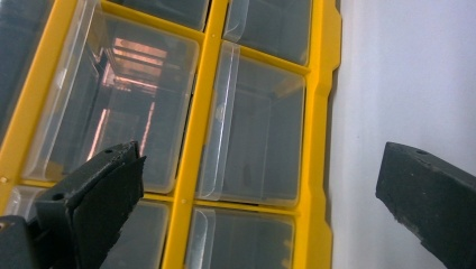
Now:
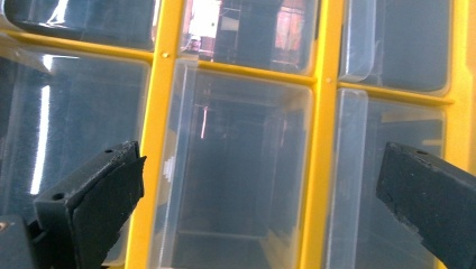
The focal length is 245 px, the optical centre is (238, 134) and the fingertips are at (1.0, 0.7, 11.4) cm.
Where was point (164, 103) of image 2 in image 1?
out of view
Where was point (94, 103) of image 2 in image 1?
out of view
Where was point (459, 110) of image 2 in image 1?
[303, 223]
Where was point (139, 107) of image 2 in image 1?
out of view
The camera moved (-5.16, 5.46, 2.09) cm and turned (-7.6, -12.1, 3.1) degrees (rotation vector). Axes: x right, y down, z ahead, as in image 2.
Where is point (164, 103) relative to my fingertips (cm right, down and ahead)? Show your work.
Match in image 1: out of view, so can't triangulate
Estimated depth ≈ 13.2 cm
Right of the camera = (x − centre x) × depth ÷ focal length = (164 − 238) × 13.2 ÷ 245 = -4.0 cm
Down from the camera = (y − centre y) × depth ÷ focal length = (103 − 134) × 13.2 ÷ 245 = -1.7 cm
From the fingertips = (right, down, depth) − fingertips = (-4.0, -1.7, 13.2) − (1.0, 0.7, 11.4) = (-5.0, -2.4, 1.8) cm
Between the fingers? no
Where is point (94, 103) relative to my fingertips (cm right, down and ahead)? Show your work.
Match in image 1: out of view, so can't triangulate
Estimated depth ≈ 13.8 cm
Right of the camera = (x − centre x) × depth ÷ focal length = (94 − 238) × 13.8 ÷ 245 = -8.1 cm
Down from the camera = (y − centre y) × depth ÷ focal length = (103 − 134) × 13.8 ÷ 245 = -1.7 cm
From the fingertips = (right, down, depth) − fingertips = (-8.1, -1.7, 13.8) − (1.0, 0.7, 11.4) = (-9.1, -2.4, 2.4) cm
Between the fingers? no
